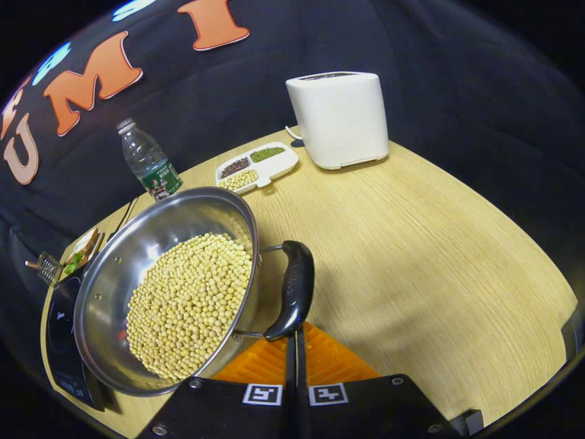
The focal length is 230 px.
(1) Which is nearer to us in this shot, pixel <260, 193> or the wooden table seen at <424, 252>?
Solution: the wooden table seen at <424, 252>
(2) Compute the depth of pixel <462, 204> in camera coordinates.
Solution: 20.5 cm
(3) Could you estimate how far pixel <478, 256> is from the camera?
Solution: 15.2 cm
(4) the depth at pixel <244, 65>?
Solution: 47.4 cm
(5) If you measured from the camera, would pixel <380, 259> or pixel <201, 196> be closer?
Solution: pixel <380, 259>
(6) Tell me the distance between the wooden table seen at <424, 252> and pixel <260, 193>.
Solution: 25.1 cm
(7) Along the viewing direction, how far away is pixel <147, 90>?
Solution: 40.9 cm
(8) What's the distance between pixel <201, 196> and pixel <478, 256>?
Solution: 32.1 cm
